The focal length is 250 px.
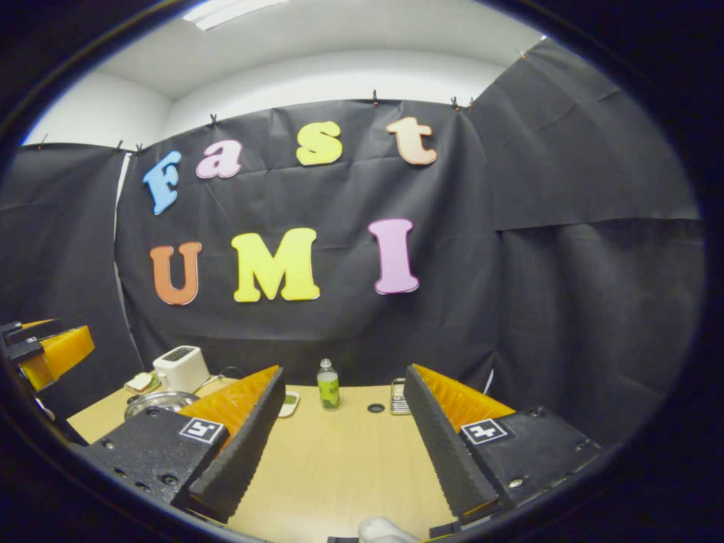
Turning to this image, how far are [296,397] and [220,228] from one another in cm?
82.2

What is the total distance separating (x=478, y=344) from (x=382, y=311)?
0.47 metres

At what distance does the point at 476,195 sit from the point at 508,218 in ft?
0.60

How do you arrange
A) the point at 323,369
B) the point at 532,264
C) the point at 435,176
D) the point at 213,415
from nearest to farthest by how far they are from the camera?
the point at 213,415
the point at 323,369
the point at 532,264
the point at 435,176

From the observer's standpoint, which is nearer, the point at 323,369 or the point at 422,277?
the point at 323,369

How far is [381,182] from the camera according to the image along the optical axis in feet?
3.02

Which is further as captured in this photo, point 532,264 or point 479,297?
point 479,297

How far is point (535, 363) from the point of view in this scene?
26.41 inches

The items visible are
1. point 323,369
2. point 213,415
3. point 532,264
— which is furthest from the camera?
point 532,264

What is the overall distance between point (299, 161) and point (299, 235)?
381 millimetres

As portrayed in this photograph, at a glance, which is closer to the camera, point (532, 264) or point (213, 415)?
point (213, 415)

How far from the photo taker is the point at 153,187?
77.5 centimetres

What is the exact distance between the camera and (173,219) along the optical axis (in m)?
0.81

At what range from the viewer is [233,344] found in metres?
0.86

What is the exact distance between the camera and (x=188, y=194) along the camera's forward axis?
82.9cm

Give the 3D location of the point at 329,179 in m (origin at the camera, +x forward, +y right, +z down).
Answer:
(0.922, -0.127, -0.435)

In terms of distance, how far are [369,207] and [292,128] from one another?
589 millimetres

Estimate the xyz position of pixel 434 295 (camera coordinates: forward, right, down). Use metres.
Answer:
(0.927, 0.293, 0.106)

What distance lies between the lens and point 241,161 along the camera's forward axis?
90.2 cm

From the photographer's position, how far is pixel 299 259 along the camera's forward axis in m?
0.92

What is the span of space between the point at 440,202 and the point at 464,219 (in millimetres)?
132

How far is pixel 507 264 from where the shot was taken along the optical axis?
0.88m

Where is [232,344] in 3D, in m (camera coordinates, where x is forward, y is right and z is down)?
(0.863, -0.541, 0.348)
